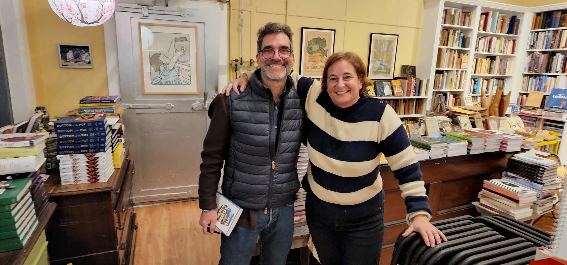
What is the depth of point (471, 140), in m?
2.52
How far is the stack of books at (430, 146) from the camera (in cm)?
238.3
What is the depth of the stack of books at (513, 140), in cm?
264.6
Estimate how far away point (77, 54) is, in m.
3.03
